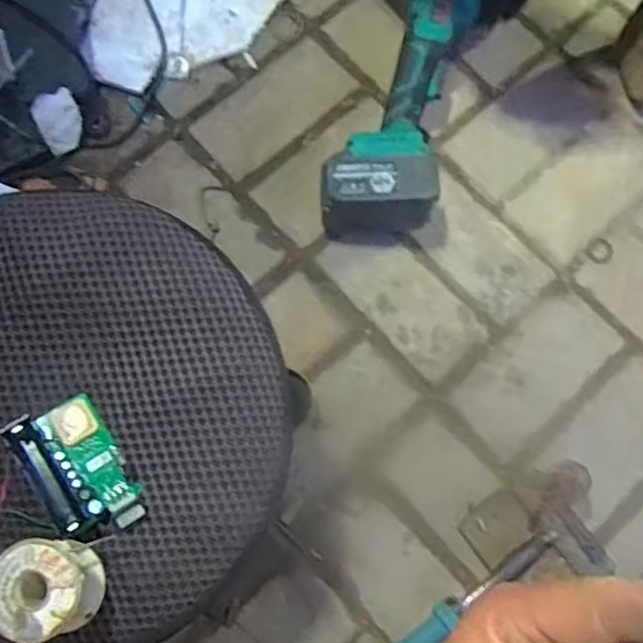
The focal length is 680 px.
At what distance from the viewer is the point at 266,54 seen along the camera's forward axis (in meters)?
0.776

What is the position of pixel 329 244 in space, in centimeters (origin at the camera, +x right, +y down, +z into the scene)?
(0.6, -8.2, 72.9)

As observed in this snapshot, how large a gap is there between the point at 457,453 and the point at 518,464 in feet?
0.197

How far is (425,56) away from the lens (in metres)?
0.729

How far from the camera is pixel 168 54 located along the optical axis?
2.473 ft

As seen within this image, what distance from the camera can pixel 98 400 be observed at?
44.7 centimetres

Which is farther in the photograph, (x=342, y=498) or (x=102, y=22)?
(x=102, y=22)

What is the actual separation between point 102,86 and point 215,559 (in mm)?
535

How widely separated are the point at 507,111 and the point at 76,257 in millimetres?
549

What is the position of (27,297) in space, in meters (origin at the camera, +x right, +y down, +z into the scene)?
(-0.204, -0.017, 0.449)

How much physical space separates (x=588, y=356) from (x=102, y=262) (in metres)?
0.513

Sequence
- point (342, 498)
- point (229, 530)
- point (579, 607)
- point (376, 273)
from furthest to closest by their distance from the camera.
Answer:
1. point (376, 273)
2. point (342, 498)
3. point (229, 530)
4. point (579, 607)

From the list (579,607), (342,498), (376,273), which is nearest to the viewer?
(579,607)

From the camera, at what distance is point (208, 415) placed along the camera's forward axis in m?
0.450

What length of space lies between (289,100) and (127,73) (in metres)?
0.182

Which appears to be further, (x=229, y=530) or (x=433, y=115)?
(x=433, y=115)

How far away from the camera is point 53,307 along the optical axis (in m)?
0.453

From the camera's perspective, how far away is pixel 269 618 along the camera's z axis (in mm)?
620

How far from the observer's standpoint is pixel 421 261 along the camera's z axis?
0.742m

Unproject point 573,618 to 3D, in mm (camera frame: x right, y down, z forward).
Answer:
(71, 85, 203)

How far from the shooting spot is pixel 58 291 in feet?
1.488

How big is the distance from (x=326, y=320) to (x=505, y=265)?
204 mm

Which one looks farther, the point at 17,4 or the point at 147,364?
the point at 17,4
